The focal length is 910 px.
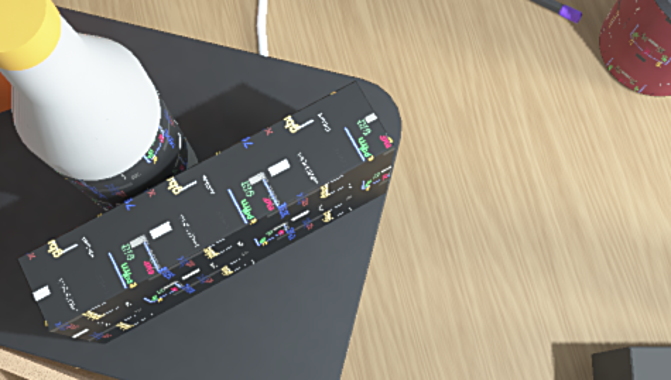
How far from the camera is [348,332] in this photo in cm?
49.9

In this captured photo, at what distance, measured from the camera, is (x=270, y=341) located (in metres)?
0.50

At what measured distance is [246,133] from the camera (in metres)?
0.53

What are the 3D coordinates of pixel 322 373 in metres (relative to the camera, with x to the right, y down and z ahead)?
(-0.007, 0.099, 0.495)

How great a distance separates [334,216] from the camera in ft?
1.65

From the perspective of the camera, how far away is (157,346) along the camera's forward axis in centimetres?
49.9

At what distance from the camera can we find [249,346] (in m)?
0.50

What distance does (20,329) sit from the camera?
501 millimetres

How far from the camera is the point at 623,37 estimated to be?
0.57 metres

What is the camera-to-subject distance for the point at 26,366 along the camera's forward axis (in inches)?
19.77
